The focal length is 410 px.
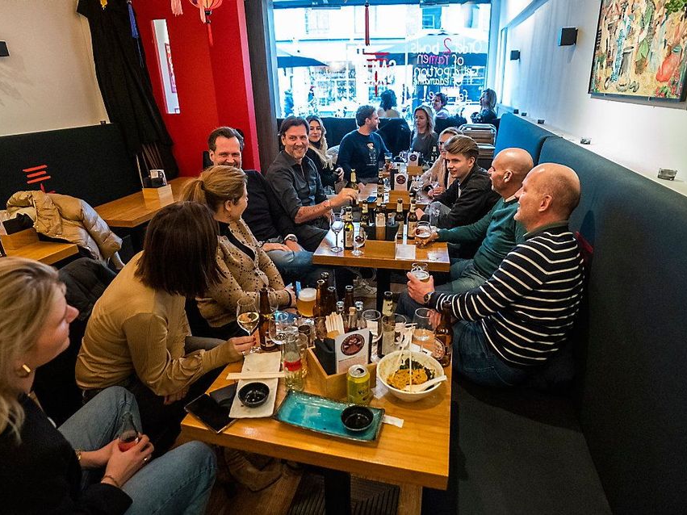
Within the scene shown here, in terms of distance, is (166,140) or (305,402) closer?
(305,402)

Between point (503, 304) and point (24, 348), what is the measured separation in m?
1.70

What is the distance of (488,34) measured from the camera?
27.4 ft

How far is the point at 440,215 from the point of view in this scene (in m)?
3.64

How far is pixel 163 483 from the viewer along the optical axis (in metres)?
1.30

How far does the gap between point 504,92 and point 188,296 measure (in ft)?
23.1

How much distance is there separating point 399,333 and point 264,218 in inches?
77.0

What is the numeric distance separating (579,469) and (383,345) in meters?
0.84

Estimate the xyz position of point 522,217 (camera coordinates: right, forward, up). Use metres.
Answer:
(0.86, 1.97, 0.19)

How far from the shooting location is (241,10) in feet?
15.5

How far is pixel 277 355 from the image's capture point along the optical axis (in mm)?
1581

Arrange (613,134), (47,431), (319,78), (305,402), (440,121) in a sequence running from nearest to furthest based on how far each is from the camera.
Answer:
(47,431) < (305,402) < (613,134) < (440,121) < (319,78)

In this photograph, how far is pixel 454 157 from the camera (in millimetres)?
3258

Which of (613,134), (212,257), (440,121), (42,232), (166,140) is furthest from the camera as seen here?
(440,121)

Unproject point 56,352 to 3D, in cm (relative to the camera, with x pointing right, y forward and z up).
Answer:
(-78, 107, -26)

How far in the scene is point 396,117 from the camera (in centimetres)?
679

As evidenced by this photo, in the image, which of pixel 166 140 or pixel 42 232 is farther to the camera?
pixel 166 140

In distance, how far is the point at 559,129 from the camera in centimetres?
358

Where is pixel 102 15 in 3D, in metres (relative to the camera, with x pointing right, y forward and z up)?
(-2.54, 4.18, 2.54)

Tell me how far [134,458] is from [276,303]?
87 cm

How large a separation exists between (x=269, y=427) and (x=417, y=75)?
9.03 metres

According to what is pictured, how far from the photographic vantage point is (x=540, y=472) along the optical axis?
4.86 ft

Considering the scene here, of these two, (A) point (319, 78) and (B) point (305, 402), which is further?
(A) point (319, 78)
